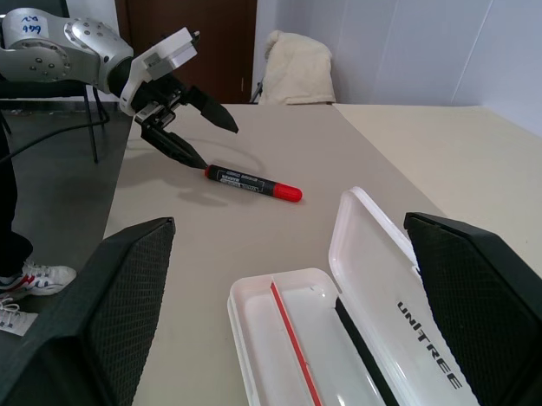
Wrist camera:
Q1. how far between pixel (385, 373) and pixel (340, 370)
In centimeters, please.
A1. 3.0 centimeters.

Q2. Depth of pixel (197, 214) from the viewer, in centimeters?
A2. 36.9 centimeters.

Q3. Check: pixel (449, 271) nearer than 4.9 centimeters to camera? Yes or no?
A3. No.

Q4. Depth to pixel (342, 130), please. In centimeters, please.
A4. 62.3 centimeters.

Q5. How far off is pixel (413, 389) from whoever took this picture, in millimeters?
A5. 218 millimeters.

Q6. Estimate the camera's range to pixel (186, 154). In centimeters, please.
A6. 37.5 centimeters.

